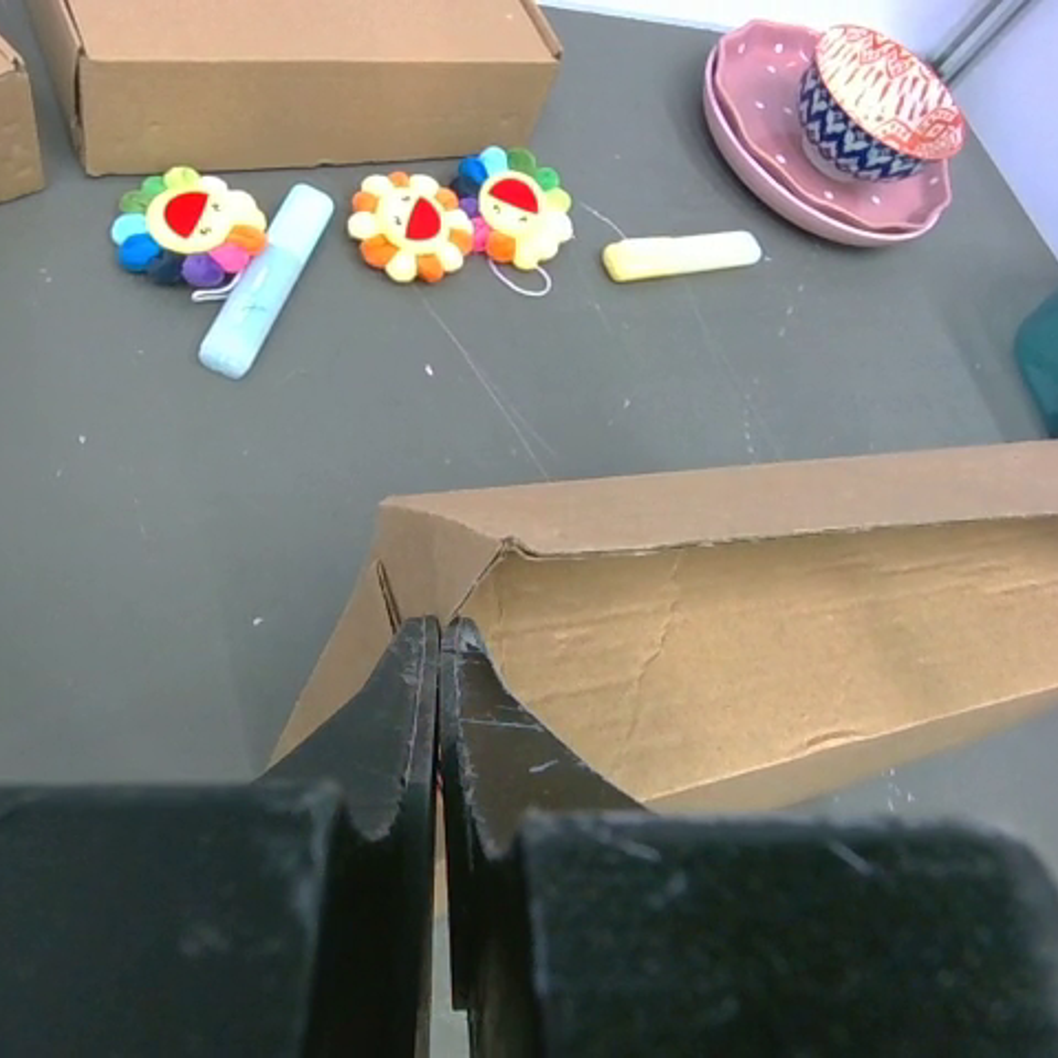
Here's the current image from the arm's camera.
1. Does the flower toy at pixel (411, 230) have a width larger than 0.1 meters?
nope
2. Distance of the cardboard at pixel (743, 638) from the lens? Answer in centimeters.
19.8 centimeters
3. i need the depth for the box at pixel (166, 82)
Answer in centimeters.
38.9 centimeters
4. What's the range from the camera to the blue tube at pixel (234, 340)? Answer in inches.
15.3 inches
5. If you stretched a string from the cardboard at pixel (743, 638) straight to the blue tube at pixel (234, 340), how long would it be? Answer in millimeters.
273 millimeters
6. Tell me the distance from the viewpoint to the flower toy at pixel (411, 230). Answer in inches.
17.5 inches
